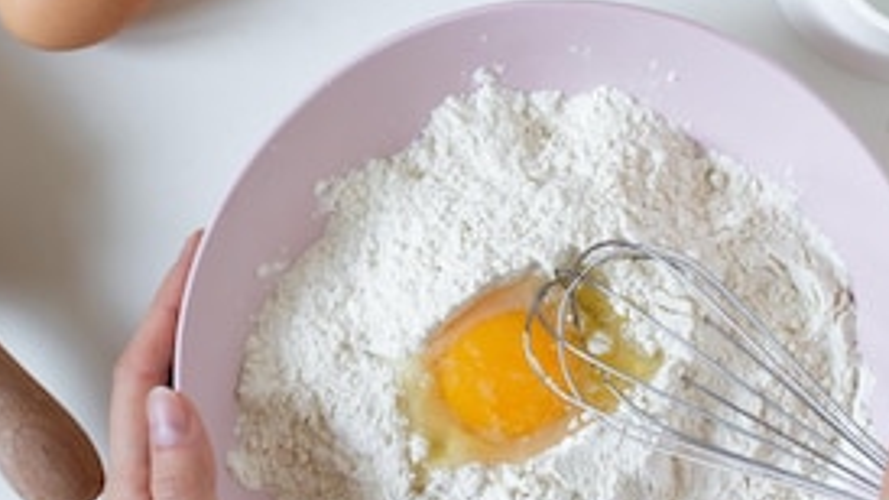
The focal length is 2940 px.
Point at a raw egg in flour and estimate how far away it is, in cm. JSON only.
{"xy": [504, 381], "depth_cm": 81.4}
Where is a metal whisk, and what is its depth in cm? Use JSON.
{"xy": [747, 404], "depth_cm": 82.3}
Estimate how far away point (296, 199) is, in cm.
83.1
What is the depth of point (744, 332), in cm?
82.4
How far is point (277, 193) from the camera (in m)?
0.826
